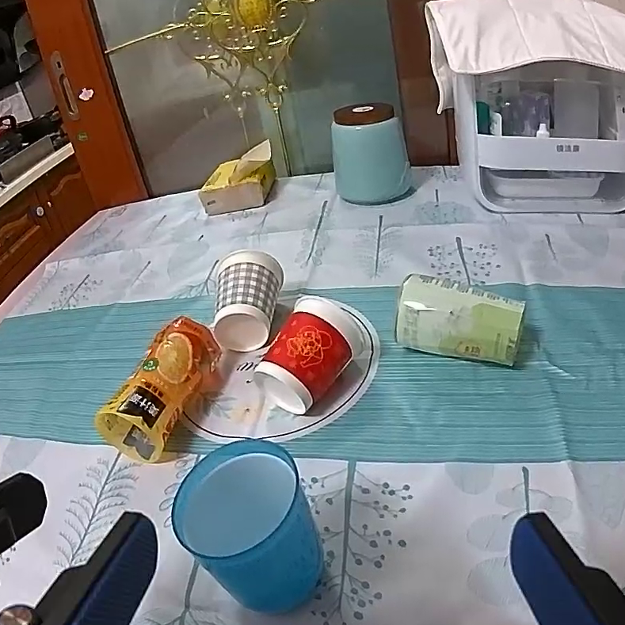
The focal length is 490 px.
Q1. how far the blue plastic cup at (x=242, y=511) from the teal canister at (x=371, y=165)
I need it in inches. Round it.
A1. About 22 inches.

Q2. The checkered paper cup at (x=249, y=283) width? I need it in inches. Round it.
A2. About 2 inches.

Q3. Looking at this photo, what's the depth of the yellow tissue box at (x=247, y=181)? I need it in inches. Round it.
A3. About 27 inches.

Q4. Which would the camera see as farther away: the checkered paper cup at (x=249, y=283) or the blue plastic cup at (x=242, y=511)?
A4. The checkered paper cup.

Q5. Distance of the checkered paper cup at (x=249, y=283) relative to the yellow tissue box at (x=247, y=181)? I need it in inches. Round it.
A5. About 13 inches.

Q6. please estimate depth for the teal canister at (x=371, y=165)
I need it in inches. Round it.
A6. About 25 inches.

